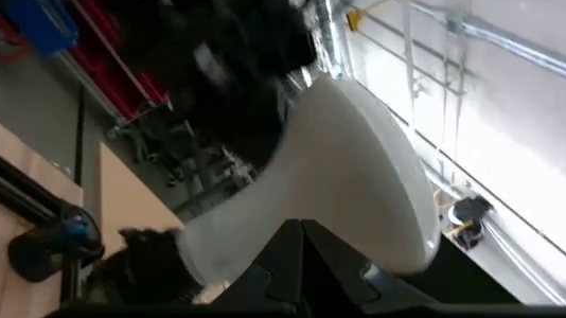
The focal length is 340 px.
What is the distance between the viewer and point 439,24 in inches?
114.82

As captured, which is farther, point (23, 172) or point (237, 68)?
point (23, 172)

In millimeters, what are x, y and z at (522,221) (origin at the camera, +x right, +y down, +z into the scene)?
(2130, 557, 3124)

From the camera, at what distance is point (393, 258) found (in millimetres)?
138

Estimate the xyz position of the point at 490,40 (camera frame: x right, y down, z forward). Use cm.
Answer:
(145.7, -83.1, 251.0)

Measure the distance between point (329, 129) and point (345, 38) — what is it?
4374 mm

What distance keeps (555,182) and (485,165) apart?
620mm

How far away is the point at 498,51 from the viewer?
2545 millimetres

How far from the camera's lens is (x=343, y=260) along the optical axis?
7.5 centimetres

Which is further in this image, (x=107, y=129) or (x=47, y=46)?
(x=107, y=129)

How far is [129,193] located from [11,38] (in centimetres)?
180.3

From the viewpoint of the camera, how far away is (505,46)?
94.89 inches

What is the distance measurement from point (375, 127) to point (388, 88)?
164.39 inches

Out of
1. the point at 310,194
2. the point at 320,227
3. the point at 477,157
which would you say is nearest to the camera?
the point at 320,227

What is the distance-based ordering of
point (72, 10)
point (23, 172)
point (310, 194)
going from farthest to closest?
point (72, 10) > point (23, 172) > point (310, 194)

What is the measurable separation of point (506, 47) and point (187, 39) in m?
2.788

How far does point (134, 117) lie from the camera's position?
126.79 inches

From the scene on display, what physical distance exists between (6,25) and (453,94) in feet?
11.163

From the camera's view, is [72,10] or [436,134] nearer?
[72,10]

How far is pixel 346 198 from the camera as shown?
0.140 metres

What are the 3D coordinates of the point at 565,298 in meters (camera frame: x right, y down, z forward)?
(2.491, 1.235, 3.082)

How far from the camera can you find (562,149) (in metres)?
2.461

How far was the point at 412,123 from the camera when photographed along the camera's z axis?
12.864 ft
